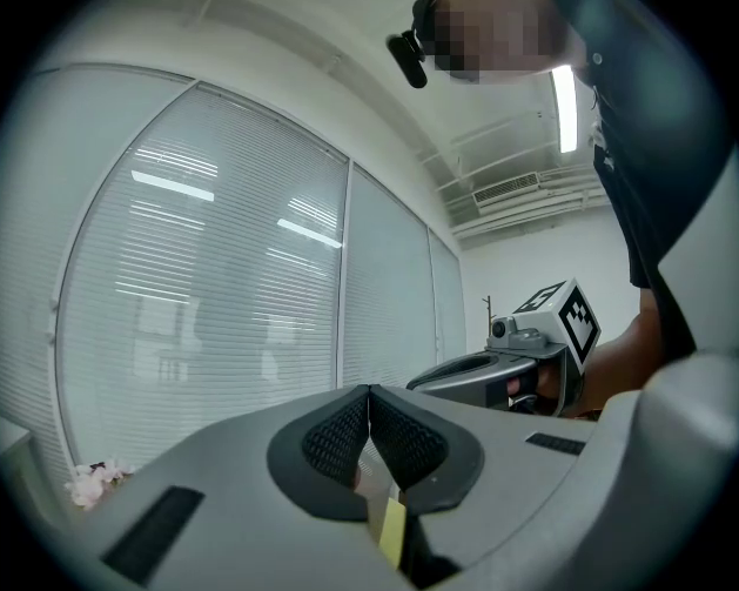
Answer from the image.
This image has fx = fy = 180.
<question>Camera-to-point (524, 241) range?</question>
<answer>2097 millimetres</answer>
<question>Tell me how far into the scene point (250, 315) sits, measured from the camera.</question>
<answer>574 millimetres</answer>
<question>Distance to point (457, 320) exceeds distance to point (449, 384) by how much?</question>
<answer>2011 millimetres</answer>
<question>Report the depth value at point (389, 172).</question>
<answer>1489 millimetres</answer>
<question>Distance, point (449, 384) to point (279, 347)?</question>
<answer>667 millimetres</answer>
